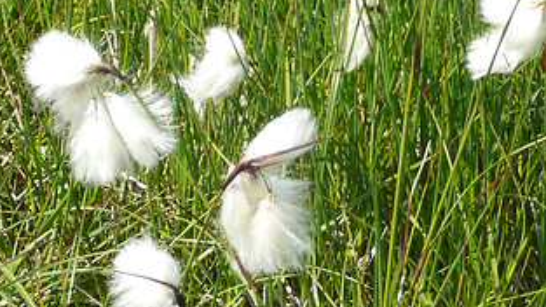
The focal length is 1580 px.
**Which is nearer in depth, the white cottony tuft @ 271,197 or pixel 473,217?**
the white cottony tuft @ 271,197

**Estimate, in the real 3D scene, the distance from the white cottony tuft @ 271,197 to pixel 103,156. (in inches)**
about 3.4 in

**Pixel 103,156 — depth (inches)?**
about 25.0 in

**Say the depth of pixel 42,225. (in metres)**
about 0.833 m

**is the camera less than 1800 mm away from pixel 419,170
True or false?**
true

